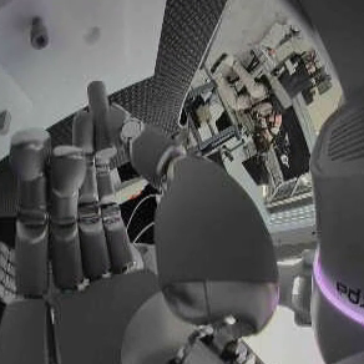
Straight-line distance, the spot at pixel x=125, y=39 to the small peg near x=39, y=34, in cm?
9.8cm
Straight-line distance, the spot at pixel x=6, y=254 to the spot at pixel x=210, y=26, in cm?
41.1cm
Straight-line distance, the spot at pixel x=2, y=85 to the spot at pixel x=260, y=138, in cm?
293.4cm
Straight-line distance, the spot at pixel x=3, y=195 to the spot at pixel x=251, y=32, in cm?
240.6cm
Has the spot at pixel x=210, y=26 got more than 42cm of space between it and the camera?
no
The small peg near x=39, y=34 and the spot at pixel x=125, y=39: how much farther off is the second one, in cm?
8.1cm
